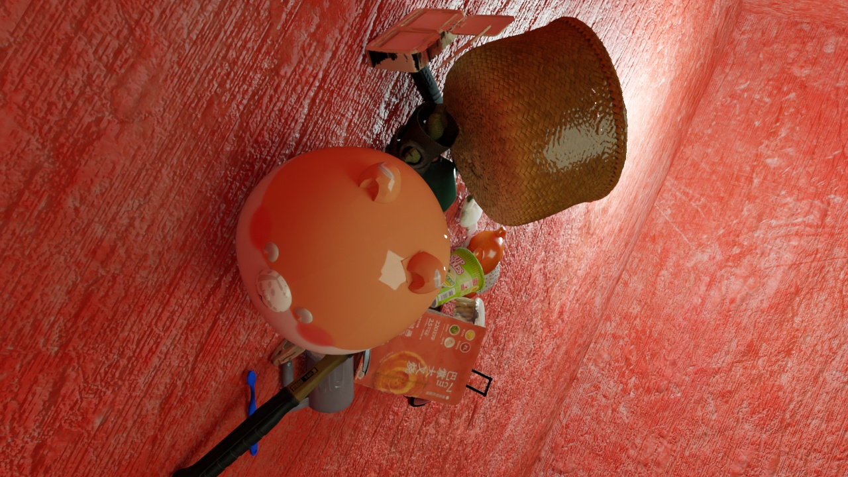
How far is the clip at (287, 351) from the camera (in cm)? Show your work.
Edges: (270, 362), (296, 345)
True size across the line of sight ≈ 4.8 cm
Apparent size = √((296 − 270)² + (362 − 345)²) = 31 px
Focal length ≈ 610 px
Distance from the camera = focal length × true size / apparent size = 610 × 4.8 / 31 = 94.5 cm
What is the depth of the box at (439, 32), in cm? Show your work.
Edges: (365, 52), (514, 18)
True size across the line of sight ≈ 21.4 cm
Apparent size = √((514 − 365)² + (52 − 18)²) = 153 px
Distance from the camera = focal length × true size / apparent size = 610 × 21.4 / 153 = 85.3 cm
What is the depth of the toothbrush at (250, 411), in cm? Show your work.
Edges: (251, 370), (253, 456)
True size across the line of sight ≈ 13.3 cm
Apparent size = √((253 − 251)² + (456 − 370)²) = 86 px
Distance from the camera = focal length × true size / apparent size = 610 × 13.3 / 86 = 94.3 cm
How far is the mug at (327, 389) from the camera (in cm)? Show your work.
Edges: (282, 382), (354, 382)
True size across the line of sight ≈ 12.0 cm
Apparent size = 354 − 282 = 72 px
Distance from the camera = focal length × true size / apparent size = 610 × 12.0 / 72 = 101.7 cm
